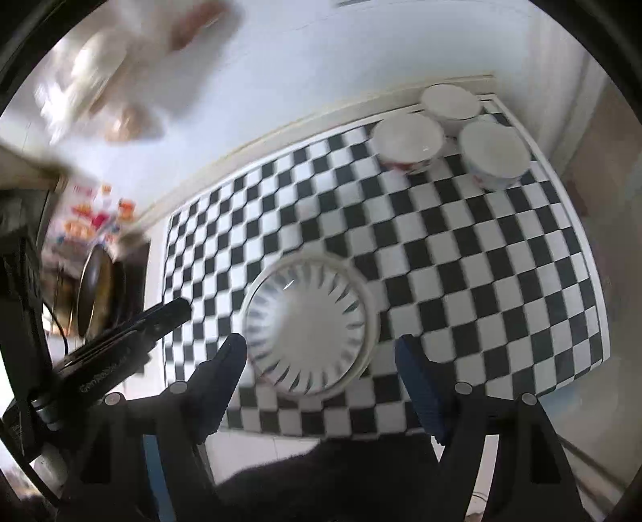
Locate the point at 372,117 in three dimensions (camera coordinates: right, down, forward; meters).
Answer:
(0.106, -0.298, 0.444)

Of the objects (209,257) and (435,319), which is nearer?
(435,319)

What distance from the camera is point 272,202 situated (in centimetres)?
46.9

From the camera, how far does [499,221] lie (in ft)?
0.98

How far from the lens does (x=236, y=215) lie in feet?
1.64

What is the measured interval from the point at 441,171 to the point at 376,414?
38.6cm

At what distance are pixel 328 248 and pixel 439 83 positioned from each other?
0.42 m

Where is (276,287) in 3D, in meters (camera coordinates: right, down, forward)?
(-0.071, 0.041, 0.387)

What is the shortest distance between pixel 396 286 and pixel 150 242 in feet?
2.31

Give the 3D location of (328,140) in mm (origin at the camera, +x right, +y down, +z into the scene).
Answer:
(16, -246, 466)

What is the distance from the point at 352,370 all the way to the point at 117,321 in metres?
0.67

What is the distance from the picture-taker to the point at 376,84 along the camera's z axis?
39.0 cm

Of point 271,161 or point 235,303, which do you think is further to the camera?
point 271,161

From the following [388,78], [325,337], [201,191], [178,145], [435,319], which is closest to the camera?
[435,319]

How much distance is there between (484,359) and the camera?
0.844 feet

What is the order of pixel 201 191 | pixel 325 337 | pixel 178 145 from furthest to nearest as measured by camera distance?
1. pixel 201 191
2. pixel 178 145
3. pixel 325 337

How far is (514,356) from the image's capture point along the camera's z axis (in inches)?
9.40

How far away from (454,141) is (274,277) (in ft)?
1.31

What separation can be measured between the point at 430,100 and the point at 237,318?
1.719ft

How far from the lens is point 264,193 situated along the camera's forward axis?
0.49 m

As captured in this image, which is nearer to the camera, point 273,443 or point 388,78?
point 273,443

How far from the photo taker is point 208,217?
0.54 m

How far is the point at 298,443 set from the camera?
31.2 centimetres
